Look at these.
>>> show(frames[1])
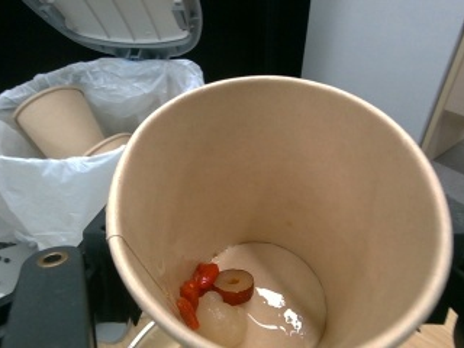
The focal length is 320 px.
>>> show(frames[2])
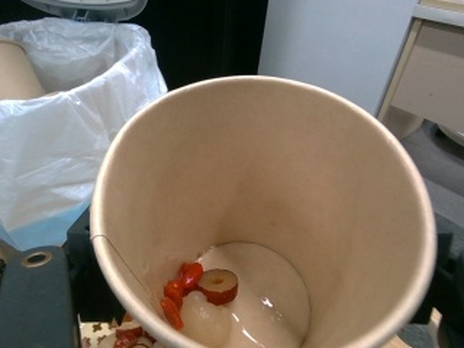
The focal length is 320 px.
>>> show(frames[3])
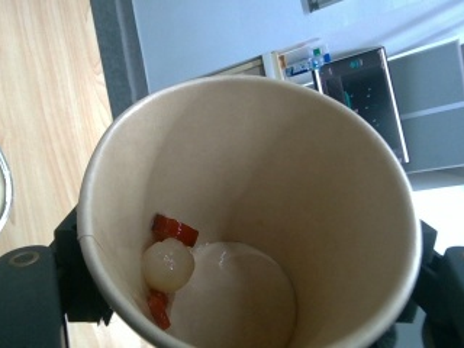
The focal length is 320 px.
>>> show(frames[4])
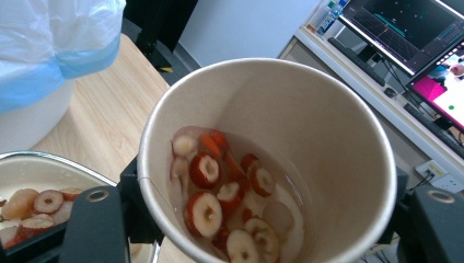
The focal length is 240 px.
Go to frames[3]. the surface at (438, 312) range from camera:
0.07 m.
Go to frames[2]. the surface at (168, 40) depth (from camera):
1.47 m.
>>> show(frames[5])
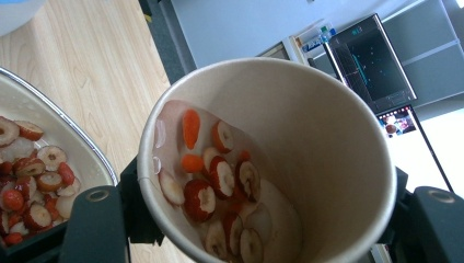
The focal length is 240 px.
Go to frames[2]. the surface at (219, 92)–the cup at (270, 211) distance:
0.07 m.
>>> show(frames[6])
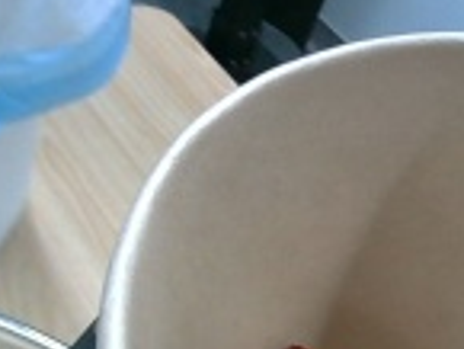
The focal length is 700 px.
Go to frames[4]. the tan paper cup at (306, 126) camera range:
0.11 m.
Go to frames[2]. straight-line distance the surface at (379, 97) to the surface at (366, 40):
0.26 m.
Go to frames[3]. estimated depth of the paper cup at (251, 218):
0.14 m.
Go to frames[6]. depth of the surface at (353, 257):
0.13 m.
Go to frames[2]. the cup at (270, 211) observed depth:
0.15 m.
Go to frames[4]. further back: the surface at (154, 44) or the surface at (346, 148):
The surface at (154, 44).
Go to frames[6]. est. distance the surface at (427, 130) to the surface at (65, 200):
0.39 m.
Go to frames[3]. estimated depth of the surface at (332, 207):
0.10 m.
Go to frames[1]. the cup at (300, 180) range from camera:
0.13 m.
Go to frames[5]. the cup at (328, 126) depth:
0.09 m.
